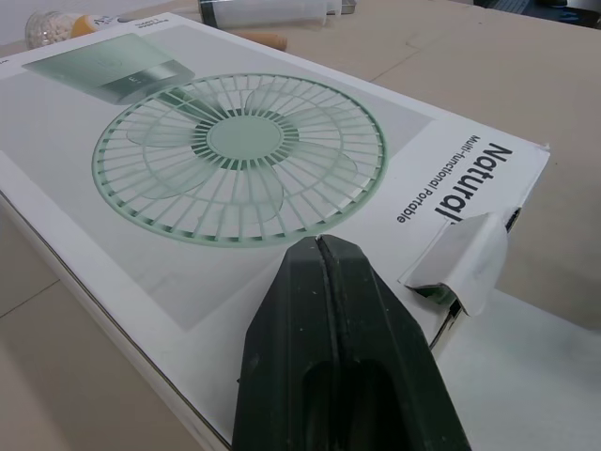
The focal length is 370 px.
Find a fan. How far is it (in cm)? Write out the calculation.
Pixel: (254, 159)
Endpoints: (93, 160), (385, 160)
Size in pixels = 385 - 93 = 292 px
Actual size ≈ 11.3 cm
Distance = focal length · actual size / size in pixels = 370 · 11.3 / 292 = 14.3 cm
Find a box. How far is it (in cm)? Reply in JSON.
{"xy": [174, 149], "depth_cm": 14.7}
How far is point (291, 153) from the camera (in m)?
0.15
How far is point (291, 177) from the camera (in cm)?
13.7
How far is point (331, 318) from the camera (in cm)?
6.5
